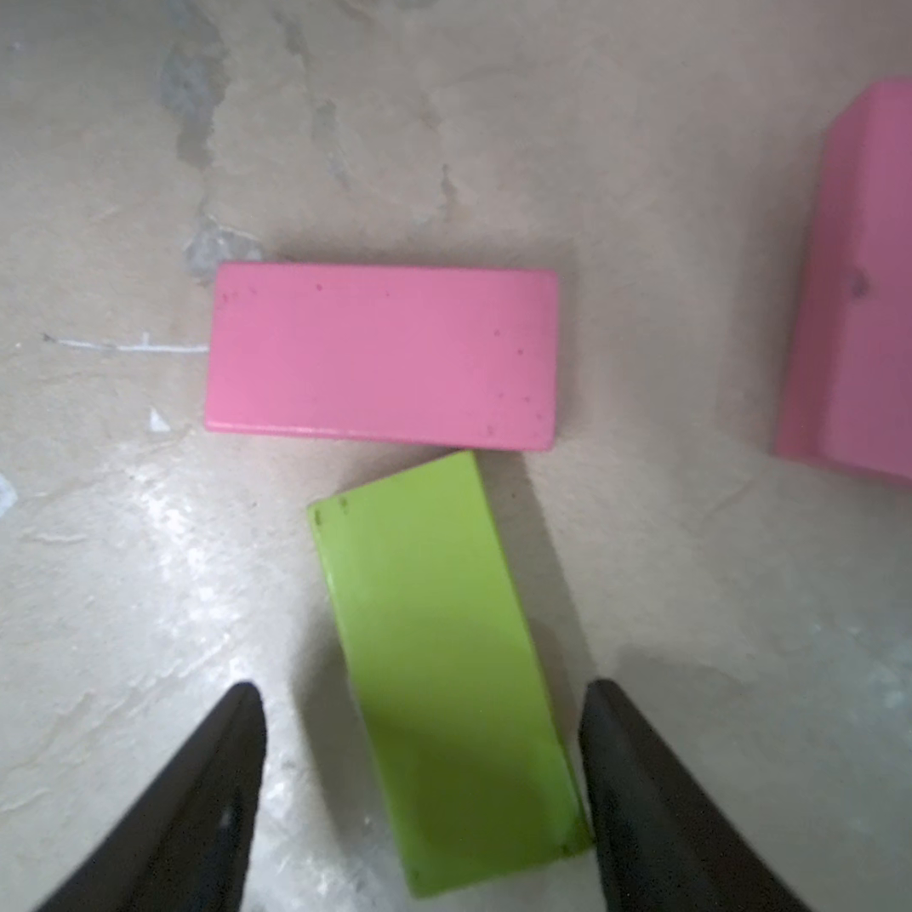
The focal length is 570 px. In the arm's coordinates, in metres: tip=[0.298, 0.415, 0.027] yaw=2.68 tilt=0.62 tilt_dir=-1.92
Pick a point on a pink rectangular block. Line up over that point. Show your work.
Pink rectangular block: at (361, 353)
Spot straight below the gripper: (426, 725)
Error right in the picture ~ -0.012 m
Error up in the picture ~ 0.058 m
Picture right, in the arm's axes = (cos(yaw), sin(yaw)) = (cos(2.68), sin(2.68)) = (-0.895, 0.445)
Picture up, in the arm's axes = (-sin(yaw), cos(yaw)) = (-0.445, -0.895)
Move = error right * picture right + error up * picture up = -0.012 * (-0.895, 0.445) + 0.058 * (-0.445, -0.895) = (-0.015, -0.057) m
Goal = tip + move = (0.298, 0.415) + (-0.015, -0.057) = (0.283, 0.358) m
Distance to move = sqrt((-0.015)**2 + (-0.057)**2) = 0.059 m
Lined up before the move (within 0.02 m)? 0.059 >= 0.02, so no
